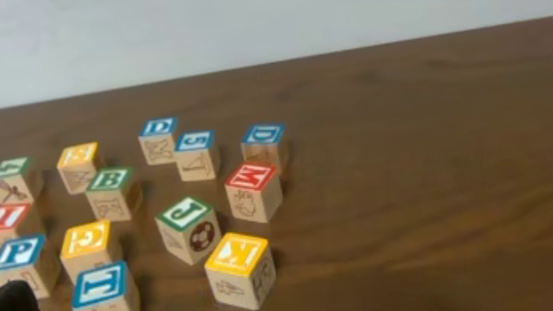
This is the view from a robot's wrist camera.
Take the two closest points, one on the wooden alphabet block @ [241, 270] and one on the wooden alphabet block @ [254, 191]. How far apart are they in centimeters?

approx. 4.7 centimetres

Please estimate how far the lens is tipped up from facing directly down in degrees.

approx. 57°

